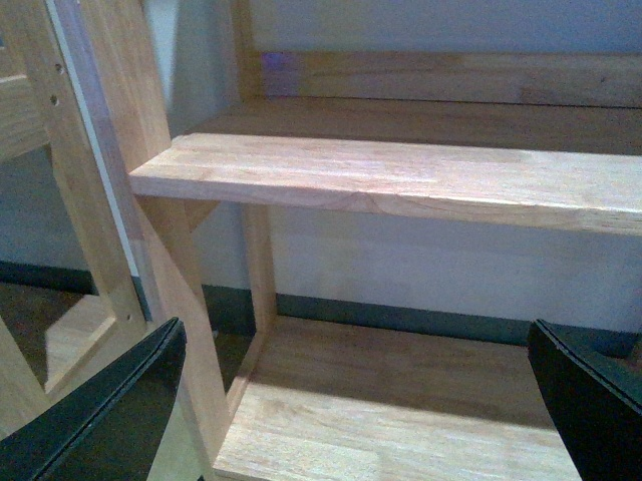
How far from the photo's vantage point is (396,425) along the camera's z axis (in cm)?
56.9

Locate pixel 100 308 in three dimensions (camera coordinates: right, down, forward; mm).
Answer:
(-454, 129, 816)

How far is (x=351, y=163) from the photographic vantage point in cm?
32.0

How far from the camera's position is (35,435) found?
0.206 feet

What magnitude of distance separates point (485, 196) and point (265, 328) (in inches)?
20.81

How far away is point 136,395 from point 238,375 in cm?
59.4

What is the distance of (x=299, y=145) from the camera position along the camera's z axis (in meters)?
0.360

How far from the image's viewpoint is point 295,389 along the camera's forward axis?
0.623 m

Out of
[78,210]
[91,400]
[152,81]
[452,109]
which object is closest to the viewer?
[91,400]

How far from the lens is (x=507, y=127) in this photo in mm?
401

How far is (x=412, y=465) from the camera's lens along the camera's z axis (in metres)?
0.518

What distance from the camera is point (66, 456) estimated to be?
6.0 centimetres

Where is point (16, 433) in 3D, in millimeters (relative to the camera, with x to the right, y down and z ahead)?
(-49, 30, 63)

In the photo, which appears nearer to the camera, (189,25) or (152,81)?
(152,81)

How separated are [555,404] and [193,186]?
27.0 cm

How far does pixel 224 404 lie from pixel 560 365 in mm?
511

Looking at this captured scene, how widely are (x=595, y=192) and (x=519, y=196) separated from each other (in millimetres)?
54

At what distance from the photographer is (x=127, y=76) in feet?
0.975

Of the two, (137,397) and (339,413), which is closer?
(137,397)

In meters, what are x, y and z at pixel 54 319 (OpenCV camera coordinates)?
(-0.534, 0.148, 0.792)

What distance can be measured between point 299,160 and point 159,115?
0.126 meters

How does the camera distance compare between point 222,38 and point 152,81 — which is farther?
point 222,38

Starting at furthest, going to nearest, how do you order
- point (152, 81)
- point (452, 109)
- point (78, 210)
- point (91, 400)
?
point (78, 210), point (452, 109), point (152, 81), point (91, 400)
